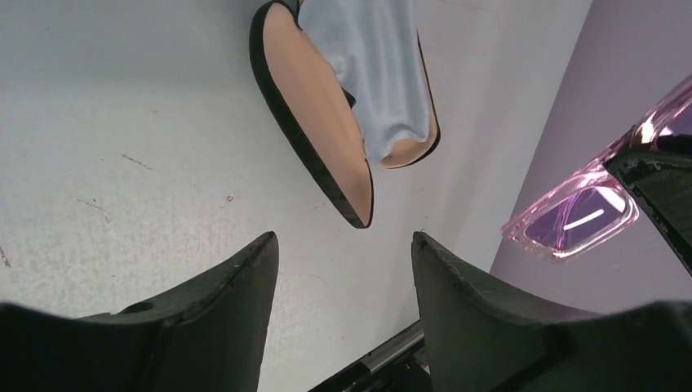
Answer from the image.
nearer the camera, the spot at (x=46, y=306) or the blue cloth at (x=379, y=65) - the spot at (x=46, y=306)
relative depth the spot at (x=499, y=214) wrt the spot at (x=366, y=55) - 32.4 centimeters
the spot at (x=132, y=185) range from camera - 17.8 centimeters
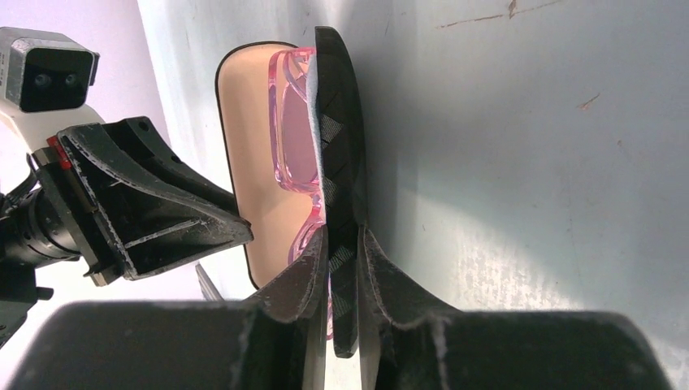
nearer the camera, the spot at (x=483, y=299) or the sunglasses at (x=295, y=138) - the spot at (x=483, y=299)
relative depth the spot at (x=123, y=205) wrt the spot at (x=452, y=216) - 7.5 centimeters
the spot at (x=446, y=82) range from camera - 13.0 centimeters
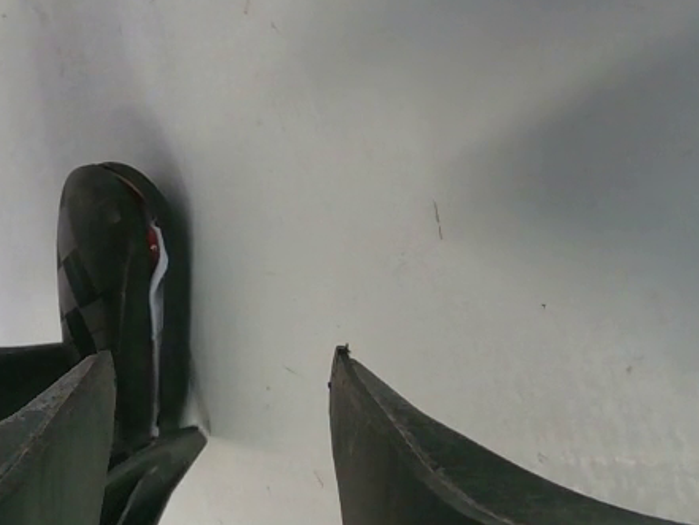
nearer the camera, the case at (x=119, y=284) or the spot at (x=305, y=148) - the spot at (x=305, y=148)
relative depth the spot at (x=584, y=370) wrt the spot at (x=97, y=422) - 3.8 centimeters
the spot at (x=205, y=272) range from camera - 26.6 centimeters
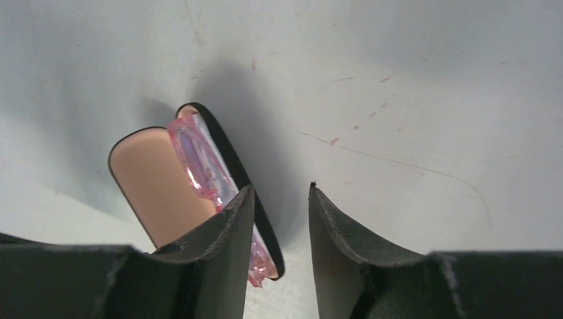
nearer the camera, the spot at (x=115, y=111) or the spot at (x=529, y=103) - the spot at (x=529, y=103)
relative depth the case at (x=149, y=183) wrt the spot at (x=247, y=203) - 12.0 centimeters
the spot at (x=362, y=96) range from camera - 21.8 centimeters
